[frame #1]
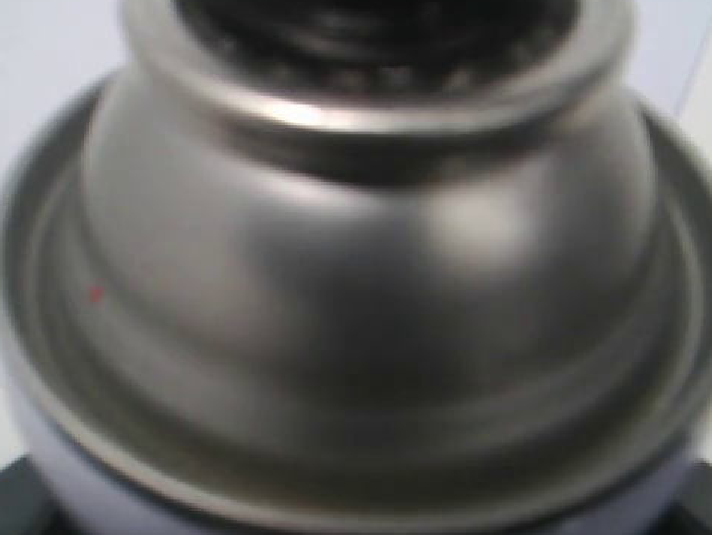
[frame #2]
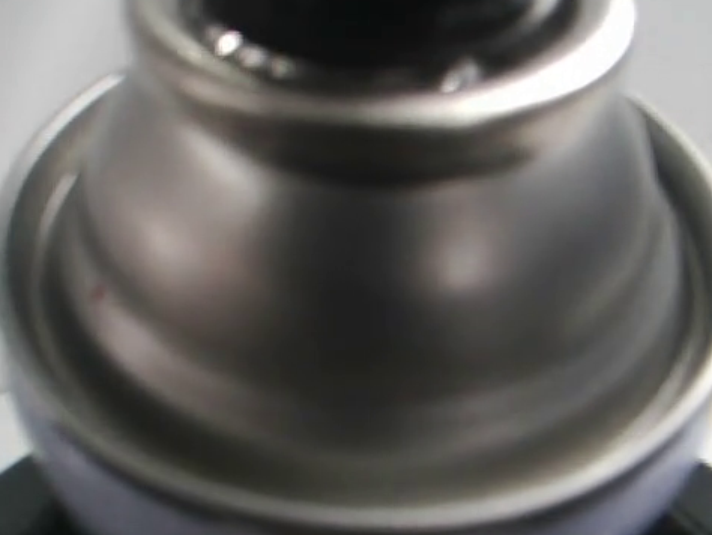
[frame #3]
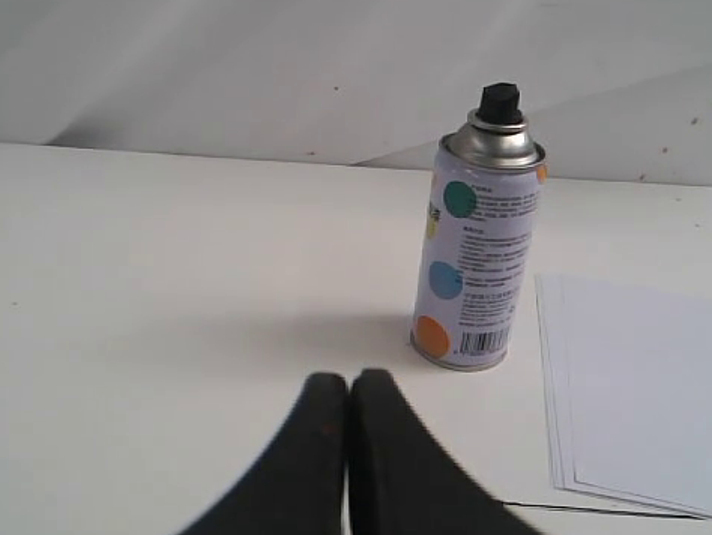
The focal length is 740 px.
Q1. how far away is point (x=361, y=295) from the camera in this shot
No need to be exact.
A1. Measured from the camera, point (x=361, y=295) is 0.50 metres away.

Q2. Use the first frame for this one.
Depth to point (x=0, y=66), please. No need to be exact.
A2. The z-distance from the camera to point (x=0, y=66) is 0.20 metres.

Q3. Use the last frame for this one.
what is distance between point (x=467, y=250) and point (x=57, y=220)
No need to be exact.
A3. In the real scene, point (x=467, y=250) and point (x=57, y=220) are separated by 0.34 metres, point to point.

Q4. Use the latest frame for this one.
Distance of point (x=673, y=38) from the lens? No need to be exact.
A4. Looking through the camera, point (x=673, y=38) is about 0.63 metres away.

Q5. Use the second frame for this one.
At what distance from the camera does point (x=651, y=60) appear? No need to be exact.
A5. The estimated depth of point (x=651, y=60) from the camera is 0.51 metres.

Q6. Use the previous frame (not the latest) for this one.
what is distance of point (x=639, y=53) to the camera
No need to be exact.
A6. Relative to the camera, point (x=639, y=53) sits at a depth of 0.50 metres.

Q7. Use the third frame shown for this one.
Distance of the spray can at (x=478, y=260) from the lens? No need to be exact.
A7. Seen from the camera, the spray can at (x=478, y=260) lies at a depth of 0.40 metres.

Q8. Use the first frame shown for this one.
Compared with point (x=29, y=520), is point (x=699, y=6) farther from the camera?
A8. Yes.

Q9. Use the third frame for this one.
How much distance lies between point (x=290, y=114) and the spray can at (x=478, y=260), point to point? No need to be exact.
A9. Between point (x=290, y=114) and the spray can at (x=478, y=260), the distance is 0.33 metres.

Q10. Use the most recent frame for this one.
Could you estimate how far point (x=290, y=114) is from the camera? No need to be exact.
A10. The camera sees point (x=290, y=114) at a depth of 0.67 metres.

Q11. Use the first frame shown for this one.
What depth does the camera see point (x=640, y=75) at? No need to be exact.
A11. The picture puts point (x=640, y=75) at a depth of 0.17 metres.

